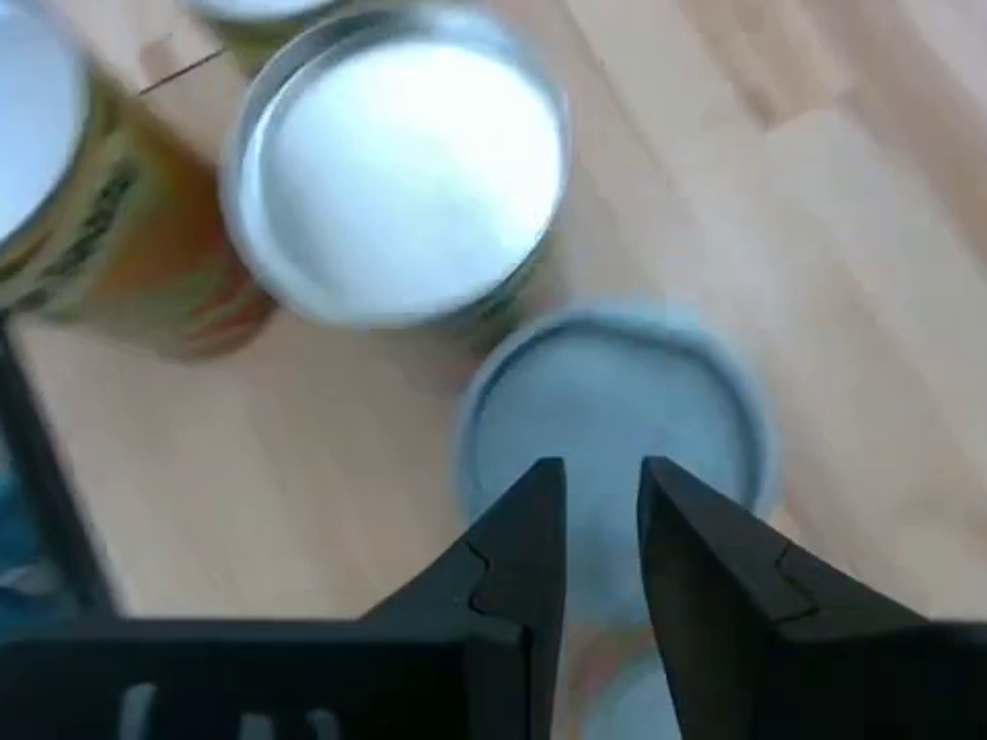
In the eye-in-hand camera, how far vertically is the yellowish can near (52, 218) from the gripper's approach line, in m?
Answer: Go 0.037 m up.
How far left or right, up or down, and forward or back must the fingertips move to reach the white-topped can near (399, 153), in m?
Answer: The white-topped can near (399, 153) is 0.040 m left, 0.050 m up and 0.044 m forward.
Work out how far the yellowish can near (52, 218) is from the camera's viewpoint. Use m.
Answer: Looks like 0.142 m.
Please say if the yellowish can near (52, 218) is on the left or right of the tool.
Answer: Left, as far as I can tell.
